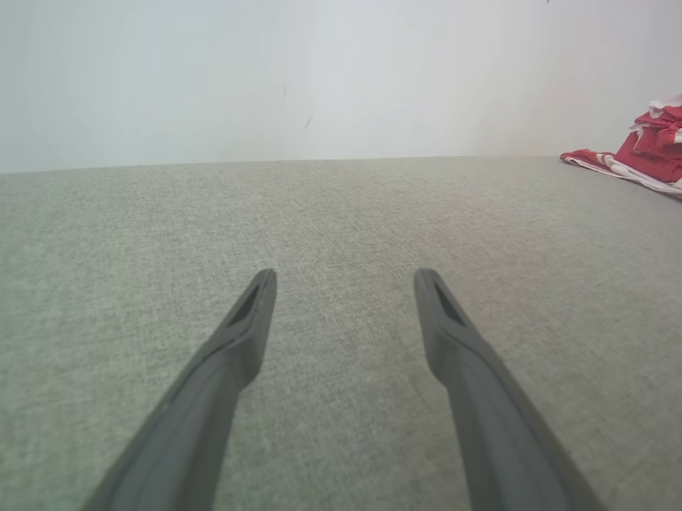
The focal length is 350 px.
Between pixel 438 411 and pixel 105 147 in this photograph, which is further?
pixel 105 147

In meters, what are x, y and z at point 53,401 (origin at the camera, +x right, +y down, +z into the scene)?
(-0.072, 0.037, 0.085)

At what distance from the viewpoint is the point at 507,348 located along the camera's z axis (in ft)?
0.395

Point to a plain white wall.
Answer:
(241,71)

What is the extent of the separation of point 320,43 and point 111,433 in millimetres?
443

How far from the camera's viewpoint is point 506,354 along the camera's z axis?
11.8 centimetres

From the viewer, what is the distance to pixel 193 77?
0.371 m

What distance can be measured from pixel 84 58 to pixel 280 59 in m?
0.199

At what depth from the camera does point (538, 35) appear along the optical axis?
0.534 m

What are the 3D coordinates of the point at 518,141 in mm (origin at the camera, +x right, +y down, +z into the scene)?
(332, -214, 639)

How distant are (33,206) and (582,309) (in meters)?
0.257

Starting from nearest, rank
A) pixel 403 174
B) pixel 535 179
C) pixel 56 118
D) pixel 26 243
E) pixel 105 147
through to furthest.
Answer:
pixel 26 243 → pixel 403 174 → pixel 535 179 → pixel 56 118 → pixel 105 147

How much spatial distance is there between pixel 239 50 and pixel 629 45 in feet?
2.430

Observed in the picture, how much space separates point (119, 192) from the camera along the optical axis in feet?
0.617

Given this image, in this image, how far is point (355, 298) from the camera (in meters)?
0.130

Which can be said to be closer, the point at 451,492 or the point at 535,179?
the point at 451,492

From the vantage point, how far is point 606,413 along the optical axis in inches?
4.14

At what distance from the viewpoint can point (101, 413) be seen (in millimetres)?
84
